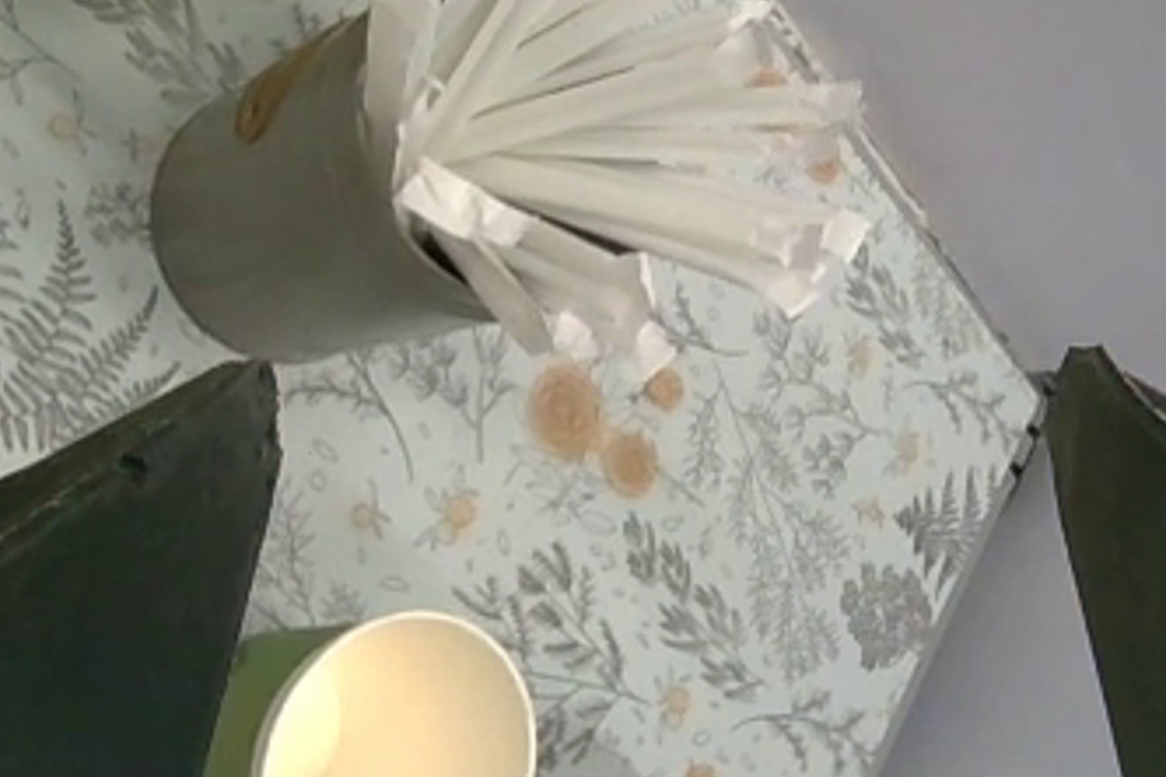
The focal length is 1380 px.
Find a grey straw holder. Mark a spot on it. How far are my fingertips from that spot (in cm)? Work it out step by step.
Where the fingertips would meet: at (664, 392), depth ≈ 14.9 cm
Grey straw holder: at (281, 250), depth ≈ 42.2 cm
Ahead = object depth − fingertip depth = 42.2 − 14.9 = 27.3 cm
Right of the fingertips ≈ -12.0 cm
Down from the fingertips ≈ -0.8 cm
Distance = √(ahead² + right² + down²) = √(27.3² + (-12.0)² + (-0.8)²) = 29.8 cm
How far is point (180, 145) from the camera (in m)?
0.479
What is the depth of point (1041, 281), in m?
0.777
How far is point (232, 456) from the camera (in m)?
0.135
